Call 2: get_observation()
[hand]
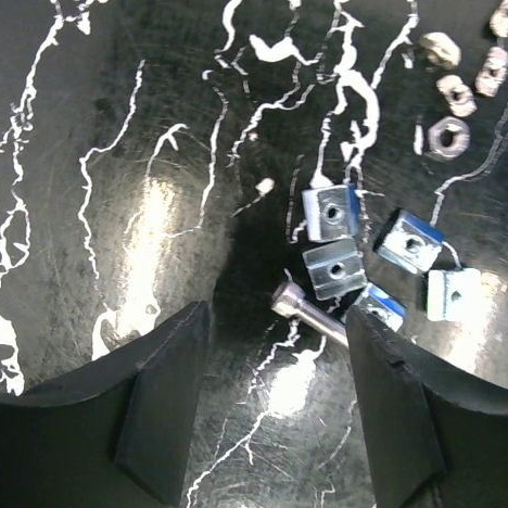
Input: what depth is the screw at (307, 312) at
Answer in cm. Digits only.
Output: 16.4
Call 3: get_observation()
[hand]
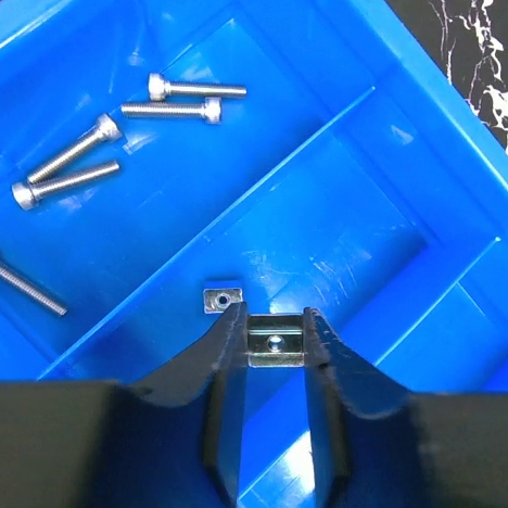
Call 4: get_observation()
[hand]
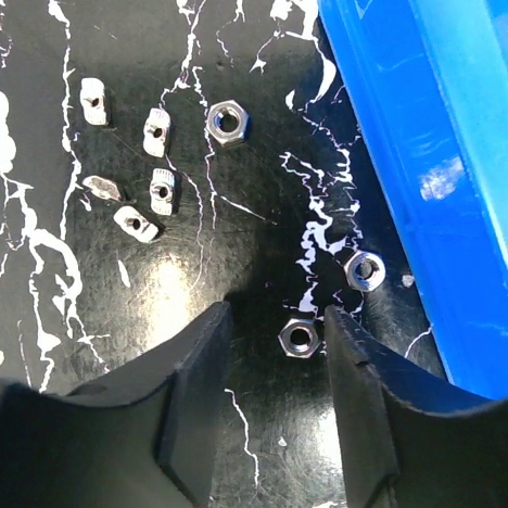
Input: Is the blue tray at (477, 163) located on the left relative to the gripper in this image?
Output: No.
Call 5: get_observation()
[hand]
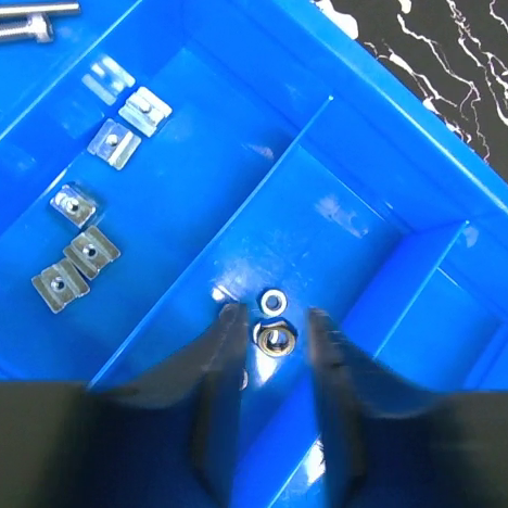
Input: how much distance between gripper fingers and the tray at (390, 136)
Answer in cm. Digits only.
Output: 8.9
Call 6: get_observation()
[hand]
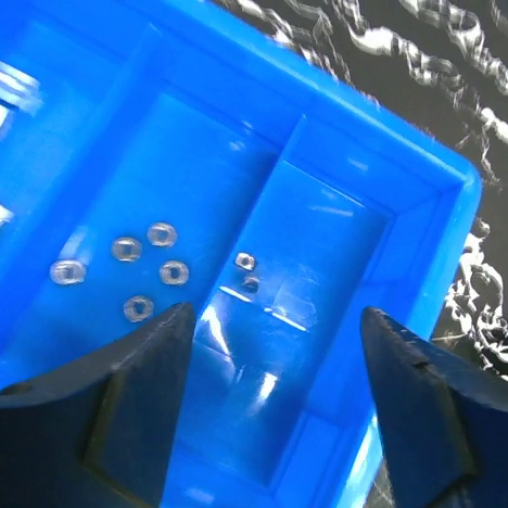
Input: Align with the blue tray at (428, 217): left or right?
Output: right
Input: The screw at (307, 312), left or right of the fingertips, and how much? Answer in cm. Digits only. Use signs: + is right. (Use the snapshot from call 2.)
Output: +1.1
